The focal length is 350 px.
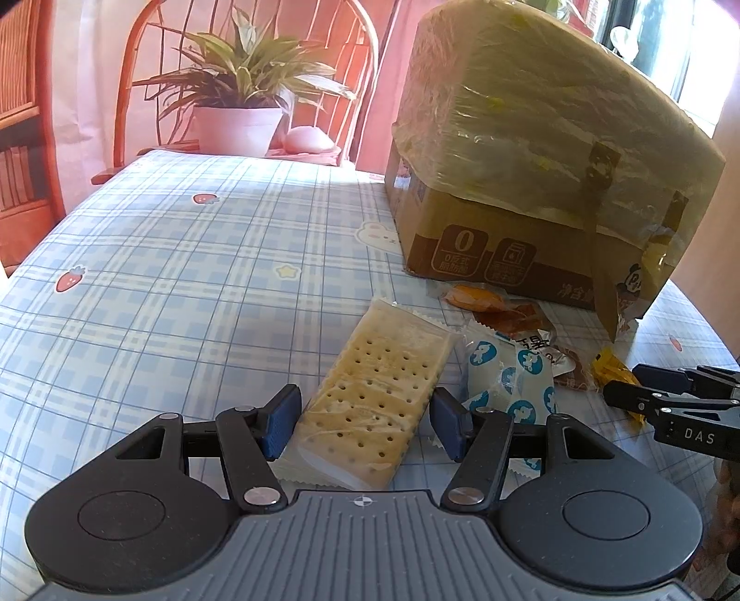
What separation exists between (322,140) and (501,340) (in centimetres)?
47.8

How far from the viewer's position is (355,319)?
218 mm

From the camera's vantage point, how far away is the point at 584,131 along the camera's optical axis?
172 millimetres

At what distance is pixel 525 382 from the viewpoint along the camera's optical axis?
0.162 metres

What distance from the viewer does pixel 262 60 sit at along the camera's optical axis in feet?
1.285

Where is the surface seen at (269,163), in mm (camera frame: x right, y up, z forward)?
(-121, 192, 407)

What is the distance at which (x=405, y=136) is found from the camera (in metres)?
0.291

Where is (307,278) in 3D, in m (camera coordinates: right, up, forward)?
(-0.039, 0.024, 0.240)

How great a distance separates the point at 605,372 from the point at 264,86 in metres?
0.549

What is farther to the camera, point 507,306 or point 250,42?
point 250,42

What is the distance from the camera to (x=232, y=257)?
0.791ft

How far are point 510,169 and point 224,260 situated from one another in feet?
0.684

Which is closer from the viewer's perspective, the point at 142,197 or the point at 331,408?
the point at 331,408

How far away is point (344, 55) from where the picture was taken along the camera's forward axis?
0.426 m

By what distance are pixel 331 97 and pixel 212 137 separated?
0.646ft

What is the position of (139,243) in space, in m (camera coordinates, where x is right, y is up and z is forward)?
(-0.180, 0.055, 0.232)

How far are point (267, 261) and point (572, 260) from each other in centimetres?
24.2

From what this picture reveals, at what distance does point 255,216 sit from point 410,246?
0.464 ft

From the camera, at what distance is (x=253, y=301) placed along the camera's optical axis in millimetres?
212

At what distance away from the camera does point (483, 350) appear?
0.181 m

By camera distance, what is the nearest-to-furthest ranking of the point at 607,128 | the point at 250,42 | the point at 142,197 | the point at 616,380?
the point at 607,128, the point at 616,380, the point at 142,197, the point at 250,42

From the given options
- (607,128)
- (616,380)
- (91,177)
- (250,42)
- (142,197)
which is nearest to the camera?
(607,128)
